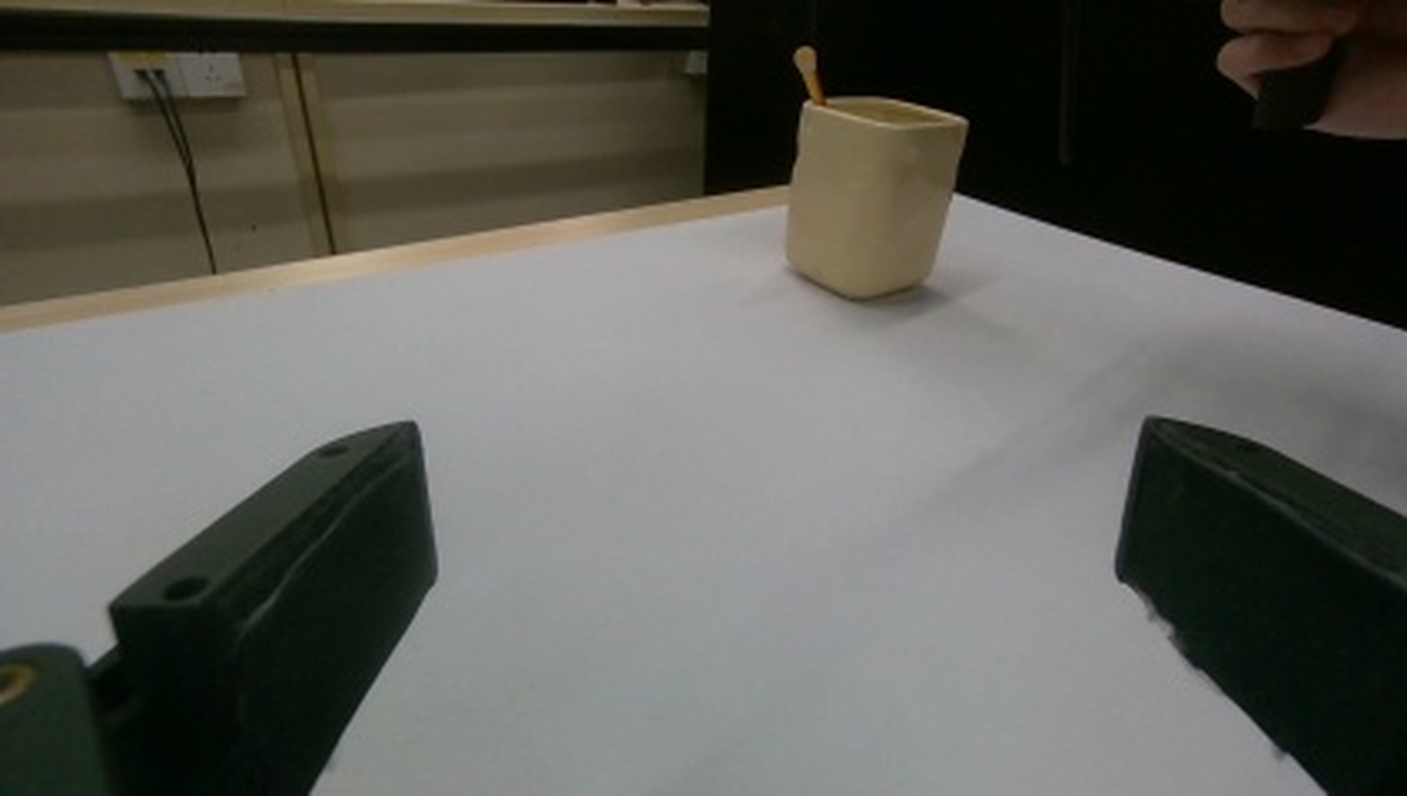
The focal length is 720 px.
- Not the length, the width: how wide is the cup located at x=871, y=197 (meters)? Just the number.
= 0.096
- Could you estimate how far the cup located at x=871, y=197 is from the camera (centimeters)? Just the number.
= 42.3
